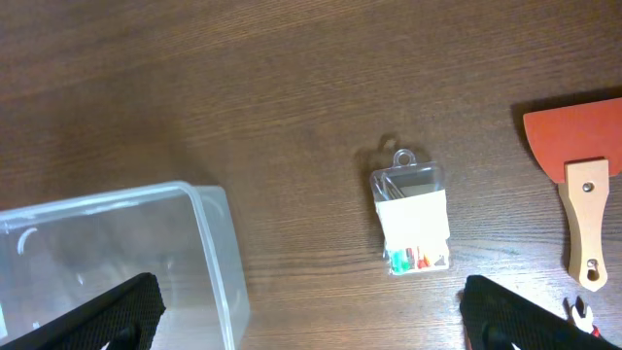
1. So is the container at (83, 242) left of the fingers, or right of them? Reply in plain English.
With respect to the fingers, the container at (83, 242) is located on the left.
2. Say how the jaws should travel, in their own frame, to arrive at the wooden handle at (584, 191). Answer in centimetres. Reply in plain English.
The TCP reaches the wooden handle at (584, 191) after a tool-frame translation of 26.0 centimetres to the right, 6.6 centimetres down and 19.2 centimetres forward.
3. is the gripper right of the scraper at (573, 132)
No.
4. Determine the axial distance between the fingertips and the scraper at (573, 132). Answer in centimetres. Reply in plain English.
Projected onto the approach axis, the distance from the fingertips to the scraper at (573, 132) comes to 21.0 centimetres.
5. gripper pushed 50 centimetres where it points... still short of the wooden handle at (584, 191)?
No.
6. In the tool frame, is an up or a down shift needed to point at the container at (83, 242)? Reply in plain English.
To aim directly at the container at (83, 242), the end effector must shift, in its own frame, down.
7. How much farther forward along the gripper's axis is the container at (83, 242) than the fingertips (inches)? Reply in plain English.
The fingertips would draw even with the container at (83, 242) after a forward move of 10.0 inches.
